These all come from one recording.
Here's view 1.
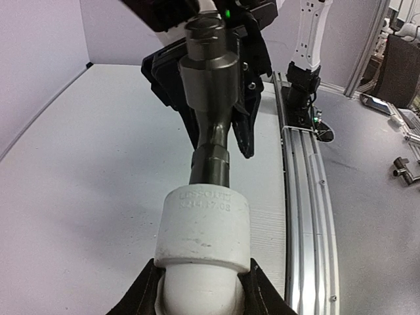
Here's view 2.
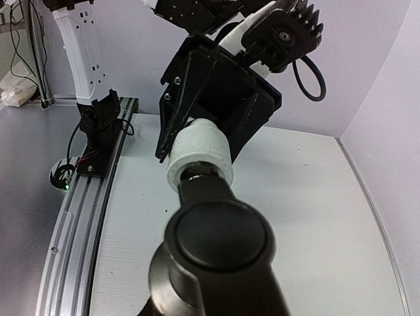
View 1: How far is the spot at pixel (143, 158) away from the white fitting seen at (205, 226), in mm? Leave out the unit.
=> 414
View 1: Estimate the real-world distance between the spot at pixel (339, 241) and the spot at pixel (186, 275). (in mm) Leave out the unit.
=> 402
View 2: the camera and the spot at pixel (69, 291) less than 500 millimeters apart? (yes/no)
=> yes
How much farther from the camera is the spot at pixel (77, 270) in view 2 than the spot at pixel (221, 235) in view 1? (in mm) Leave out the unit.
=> 252
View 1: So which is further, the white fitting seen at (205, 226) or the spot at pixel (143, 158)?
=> spot at pixel (143, 158)
